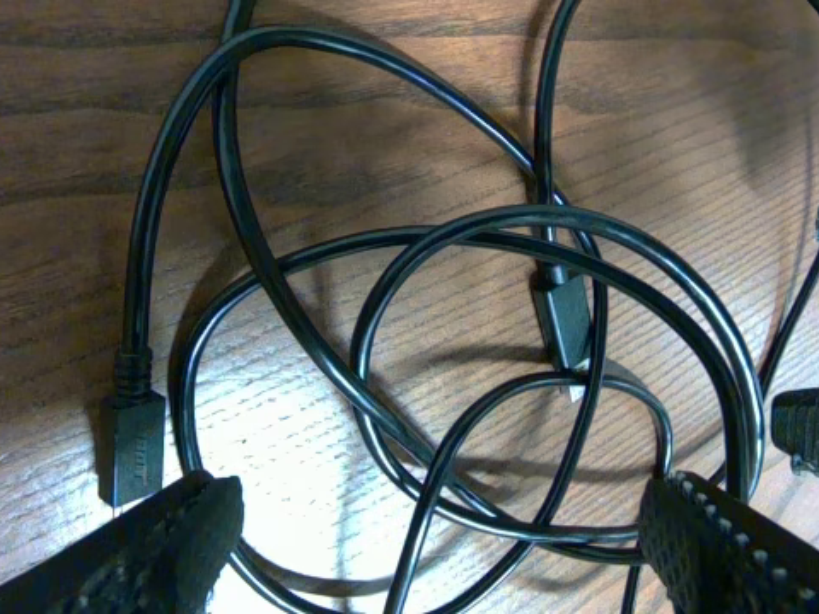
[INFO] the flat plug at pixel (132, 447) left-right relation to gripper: left
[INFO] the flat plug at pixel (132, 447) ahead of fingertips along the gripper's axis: 1.5cm
